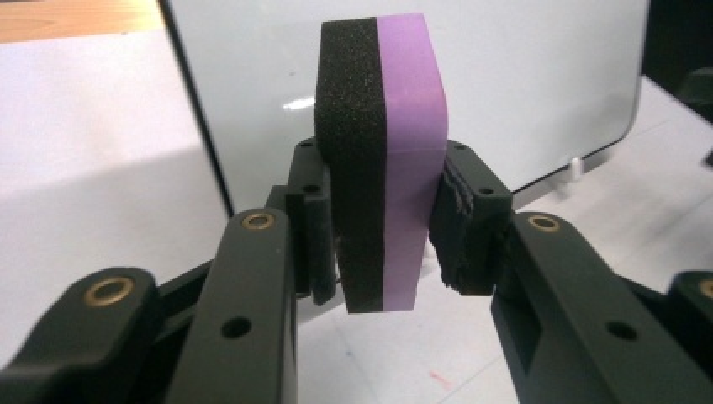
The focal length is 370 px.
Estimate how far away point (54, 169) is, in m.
0.24
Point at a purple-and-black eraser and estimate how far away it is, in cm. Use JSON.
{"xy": [379, 106], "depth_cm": 8.9}
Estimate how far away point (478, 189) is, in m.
0.09
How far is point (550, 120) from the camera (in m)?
0.28
